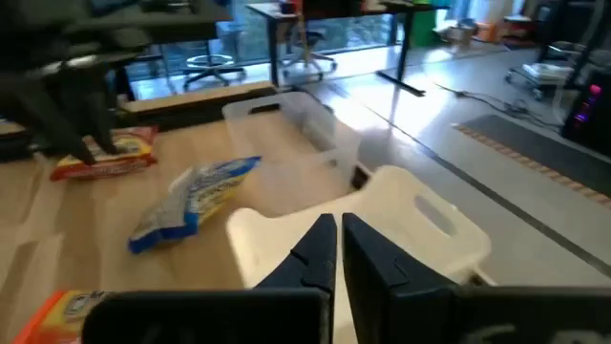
> which one closer to camera, point (535, 246) or point (203, 226)?
Point (203, 226)
> distance camera point (334, 170)
Give it in m.
0.396 m
> For point (542, 59) and point (452, 210), whose distance to the camera is larger?
Point (542, 59)
> Say the depth of point (89, 232). Give it in m.
0.370 m
> what's the real distance point (89, 232) to point (203, 226)
Give it in m.
0.137 m
> how far away is point (227, 211) from the camera in this shot
Give it in m.
0.401 m
